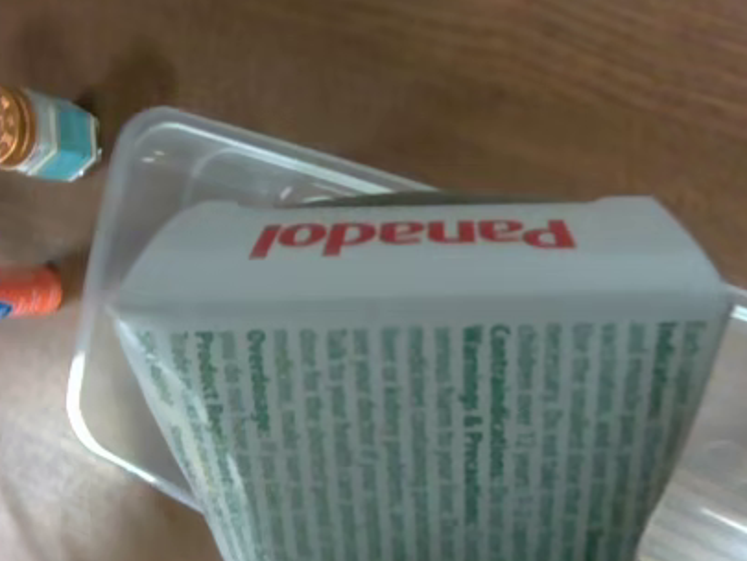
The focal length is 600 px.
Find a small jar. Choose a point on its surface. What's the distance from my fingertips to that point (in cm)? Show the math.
Where the fingertips would meet: at (408, 544), depth ≈ 9.5 cm
Small jar: at (28, 131), depth ≈ 29.2 cm
Ahead = object depth - fingertip depth = 29.2 - 9.5 = 19.7 cm
Right of the fingertips ≈ -18.8 cm
Down from the fingertips ≈ -13.0 cm
Distance = √(ahead² + right² + down²) = √(19.7² + (-18.8)² + (-13.0)²) = 30.2 cm
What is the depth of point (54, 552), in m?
0.376
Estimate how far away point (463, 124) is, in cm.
27.1
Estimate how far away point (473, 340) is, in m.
0.047
